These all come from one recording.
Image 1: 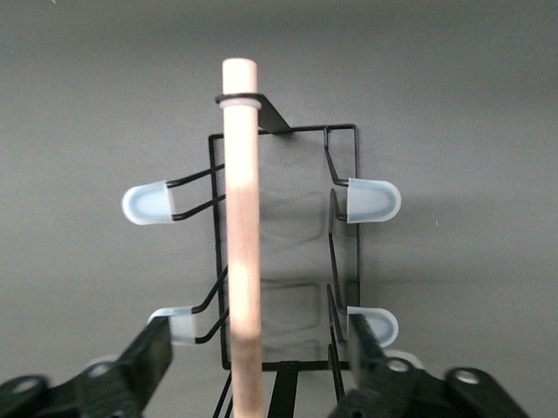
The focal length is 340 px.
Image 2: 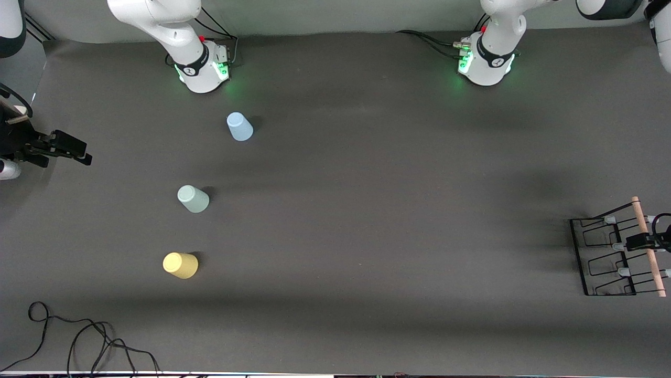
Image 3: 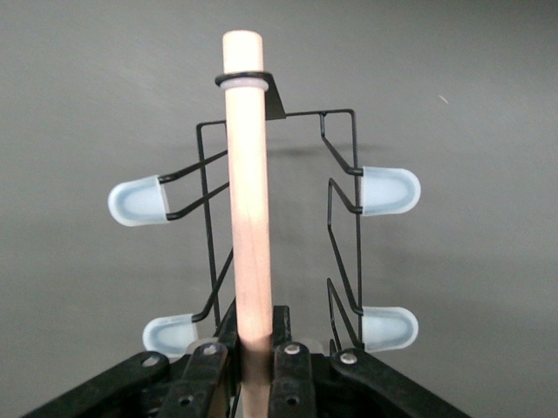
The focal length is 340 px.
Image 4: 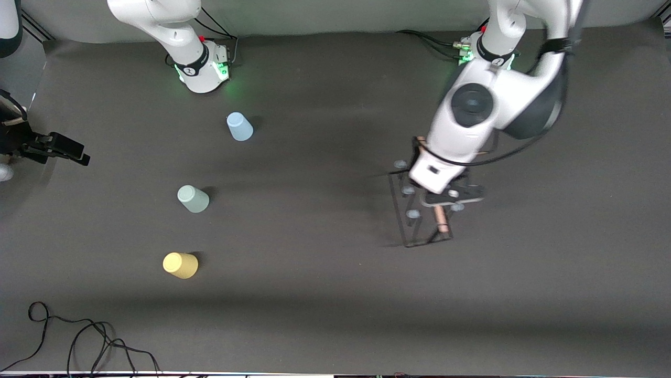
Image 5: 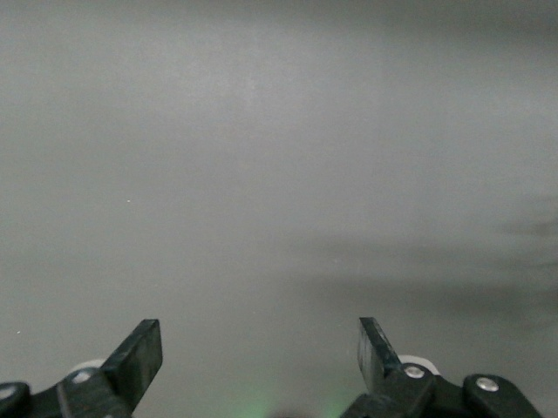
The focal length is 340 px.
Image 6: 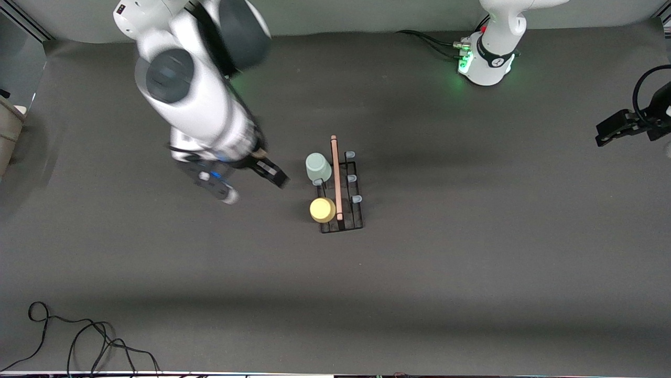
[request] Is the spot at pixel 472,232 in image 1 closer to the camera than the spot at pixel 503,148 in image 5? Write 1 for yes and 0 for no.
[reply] 1
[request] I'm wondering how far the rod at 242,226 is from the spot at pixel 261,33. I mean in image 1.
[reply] About 22.5 centimetres.
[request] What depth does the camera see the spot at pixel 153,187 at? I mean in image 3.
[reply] About 14.0 centimetres.
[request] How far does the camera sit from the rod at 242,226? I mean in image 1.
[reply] About 13.4 centimetres.
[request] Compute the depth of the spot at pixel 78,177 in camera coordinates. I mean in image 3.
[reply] About 39.0 centimetres.
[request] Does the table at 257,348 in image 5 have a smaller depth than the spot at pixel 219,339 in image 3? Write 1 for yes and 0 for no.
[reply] 0
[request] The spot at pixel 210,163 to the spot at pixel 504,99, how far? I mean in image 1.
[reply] About 25.8 centimetres.
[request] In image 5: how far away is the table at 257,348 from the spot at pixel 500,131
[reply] About 57.6 centimetres.
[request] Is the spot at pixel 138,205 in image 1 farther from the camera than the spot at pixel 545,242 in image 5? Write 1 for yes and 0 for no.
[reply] 0
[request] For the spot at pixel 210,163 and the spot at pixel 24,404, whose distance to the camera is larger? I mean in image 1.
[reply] The spot at pixel 210,163.
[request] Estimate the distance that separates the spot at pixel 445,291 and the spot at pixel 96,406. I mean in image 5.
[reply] About 62.7 centimetres.
